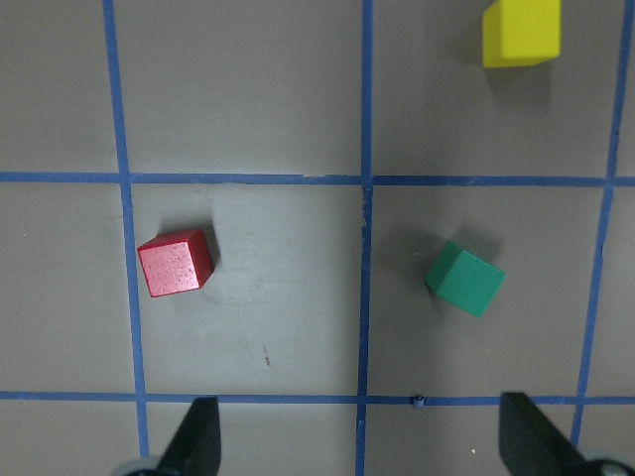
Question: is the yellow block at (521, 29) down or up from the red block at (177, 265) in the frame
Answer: Up

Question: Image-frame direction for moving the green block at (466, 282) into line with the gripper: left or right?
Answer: Left

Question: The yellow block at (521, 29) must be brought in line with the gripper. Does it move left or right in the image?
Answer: Left

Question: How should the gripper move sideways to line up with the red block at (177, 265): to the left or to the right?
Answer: Left

